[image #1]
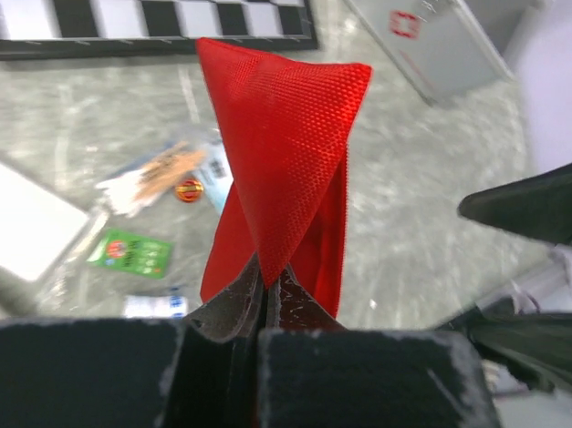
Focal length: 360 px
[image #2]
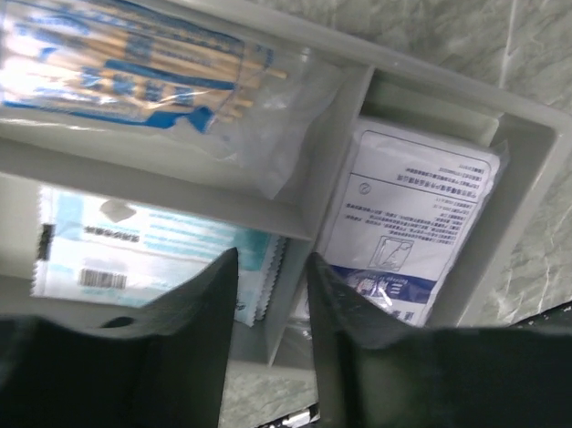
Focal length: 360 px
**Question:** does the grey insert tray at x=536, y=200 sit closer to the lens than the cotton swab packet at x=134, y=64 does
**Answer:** no

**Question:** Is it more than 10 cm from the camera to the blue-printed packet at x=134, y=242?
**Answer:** yes

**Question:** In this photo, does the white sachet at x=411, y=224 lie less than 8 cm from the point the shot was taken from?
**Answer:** no

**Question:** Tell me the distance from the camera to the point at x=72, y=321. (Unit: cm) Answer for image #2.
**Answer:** 15.4

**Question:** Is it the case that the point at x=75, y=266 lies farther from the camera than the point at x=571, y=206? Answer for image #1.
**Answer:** yes

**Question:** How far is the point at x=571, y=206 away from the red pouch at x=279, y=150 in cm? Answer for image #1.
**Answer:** 17.6

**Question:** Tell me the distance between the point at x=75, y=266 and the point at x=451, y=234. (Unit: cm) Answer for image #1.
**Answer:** 49.1

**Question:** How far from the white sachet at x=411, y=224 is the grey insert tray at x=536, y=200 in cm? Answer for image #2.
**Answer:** 5.1

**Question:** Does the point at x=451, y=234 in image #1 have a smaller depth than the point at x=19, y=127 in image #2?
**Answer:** no

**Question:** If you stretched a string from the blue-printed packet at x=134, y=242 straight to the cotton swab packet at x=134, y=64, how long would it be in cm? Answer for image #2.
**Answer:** 7.7

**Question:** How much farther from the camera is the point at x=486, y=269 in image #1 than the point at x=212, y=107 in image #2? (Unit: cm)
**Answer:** 45.1

